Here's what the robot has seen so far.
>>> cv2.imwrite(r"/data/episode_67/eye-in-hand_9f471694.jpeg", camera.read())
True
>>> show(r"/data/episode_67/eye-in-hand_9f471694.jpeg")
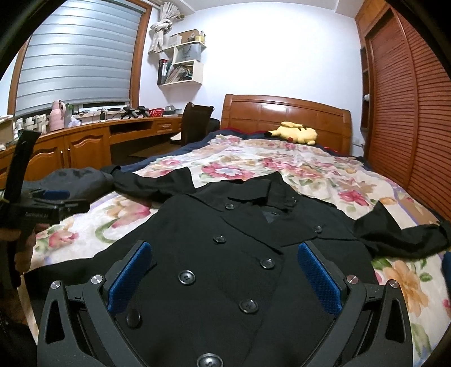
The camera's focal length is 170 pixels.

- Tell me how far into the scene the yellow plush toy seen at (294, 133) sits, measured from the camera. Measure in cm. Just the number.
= 136.7
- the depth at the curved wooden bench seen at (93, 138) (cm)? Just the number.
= 82.7
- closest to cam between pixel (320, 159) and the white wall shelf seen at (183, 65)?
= pixel (320, 159)
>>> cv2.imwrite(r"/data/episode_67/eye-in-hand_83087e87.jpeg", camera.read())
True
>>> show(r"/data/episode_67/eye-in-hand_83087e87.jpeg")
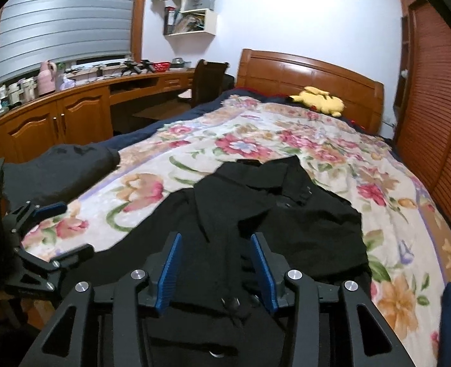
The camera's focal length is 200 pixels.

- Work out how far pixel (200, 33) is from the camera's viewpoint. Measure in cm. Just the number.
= 146.0
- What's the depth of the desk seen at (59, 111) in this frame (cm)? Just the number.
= 69.2
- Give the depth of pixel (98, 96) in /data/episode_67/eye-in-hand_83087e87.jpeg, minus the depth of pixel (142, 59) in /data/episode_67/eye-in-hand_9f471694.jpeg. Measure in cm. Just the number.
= -41.5
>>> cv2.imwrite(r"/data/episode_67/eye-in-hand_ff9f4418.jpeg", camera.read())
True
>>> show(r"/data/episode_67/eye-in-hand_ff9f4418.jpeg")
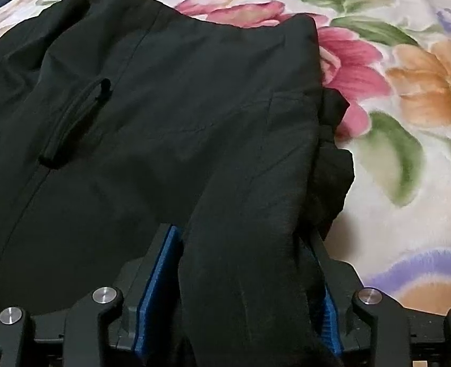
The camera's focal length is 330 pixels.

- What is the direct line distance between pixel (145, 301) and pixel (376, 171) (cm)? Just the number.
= 12.8
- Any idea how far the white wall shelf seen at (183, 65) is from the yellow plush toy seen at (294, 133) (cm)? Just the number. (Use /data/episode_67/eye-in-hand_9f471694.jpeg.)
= 132.4
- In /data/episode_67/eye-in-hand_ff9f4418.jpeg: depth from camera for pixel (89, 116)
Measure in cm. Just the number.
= 19.3
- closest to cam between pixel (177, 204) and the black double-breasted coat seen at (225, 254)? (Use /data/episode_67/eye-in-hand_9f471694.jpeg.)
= black double-breasted coat seen at (225, 254)
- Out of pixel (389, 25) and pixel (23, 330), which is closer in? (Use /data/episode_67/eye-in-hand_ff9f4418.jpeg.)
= pixel (23, 330)
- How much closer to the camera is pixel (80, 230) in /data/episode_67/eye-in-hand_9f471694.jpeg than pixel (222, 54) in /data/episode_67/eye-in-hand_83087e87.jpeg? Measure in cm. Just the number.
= 133.0
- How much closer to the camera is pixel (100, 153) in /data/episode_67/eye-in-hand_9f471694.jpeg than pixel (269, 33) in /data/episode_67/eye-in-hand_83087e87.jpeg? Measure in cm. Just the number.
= 44.5
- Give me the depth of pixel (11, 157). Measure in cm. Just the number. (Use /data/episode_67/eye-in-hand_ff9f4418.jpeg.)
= 17.6
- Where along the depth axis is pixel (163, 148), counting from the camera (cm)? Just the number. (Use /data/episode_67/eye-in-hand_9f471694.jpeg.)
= 134.4
